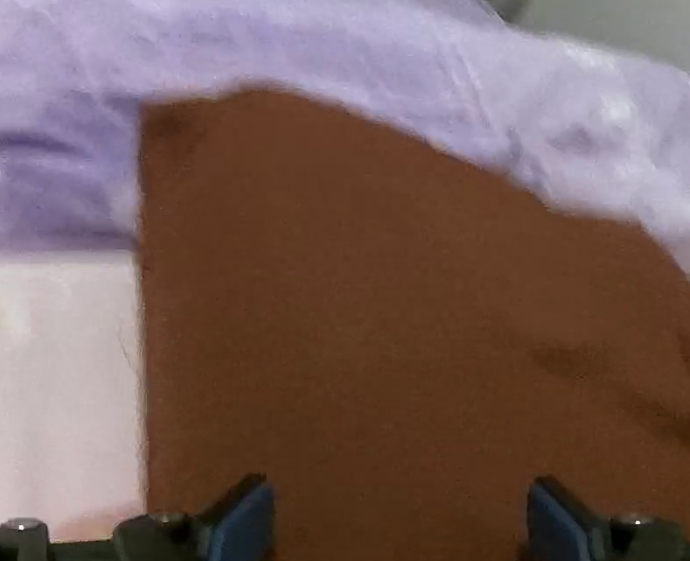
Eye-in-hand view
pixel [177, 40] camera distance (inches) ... 21.1
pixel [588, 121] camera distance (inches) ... 24.9
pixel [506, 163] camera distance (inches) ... 18.5
